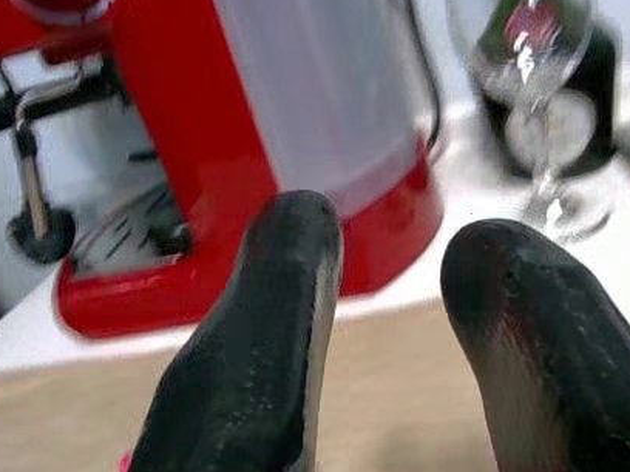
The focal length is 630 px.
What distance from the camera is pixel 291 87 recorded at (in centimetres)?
32.8

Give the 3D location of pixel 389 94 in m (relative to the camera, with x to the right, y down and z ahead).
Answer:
(0.047, -0.088, 0.380)

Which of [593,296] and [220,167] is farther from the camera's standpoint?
[220,167]

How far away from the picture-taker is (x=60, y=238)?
45.7cm

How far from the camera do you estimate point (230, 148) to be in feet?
1.108

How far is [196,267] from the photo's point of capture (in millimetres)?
379

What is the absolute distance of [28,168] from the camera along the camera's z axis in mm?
407

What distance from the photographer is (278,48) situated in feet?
1.048

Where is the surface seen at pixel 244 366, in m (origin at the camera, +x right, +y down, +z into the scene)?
(-0.007, 0.012, 0.062)

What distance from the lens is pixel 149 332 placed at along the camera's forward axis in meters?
0.411

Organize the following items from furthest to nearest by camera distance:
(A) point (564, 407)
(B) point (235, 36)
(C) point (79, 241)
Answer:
(C) point (79, 241)
(B) point (235, 36)
(A) point (564, 407)

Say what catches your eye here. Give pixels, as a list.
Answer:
- wine glass (535,51)

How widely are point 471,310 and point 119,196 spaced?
56.0cm

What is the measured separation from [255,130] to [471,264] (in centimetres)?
25.6

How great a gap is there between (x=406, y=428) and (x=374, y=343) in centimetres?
7.3

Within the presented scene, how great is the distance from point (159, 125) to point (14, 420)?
0.183 meters

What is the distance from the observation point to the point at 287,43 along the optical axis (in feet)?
1.050

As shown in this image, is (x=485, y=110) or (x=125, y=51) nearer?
(x=125, y=51)
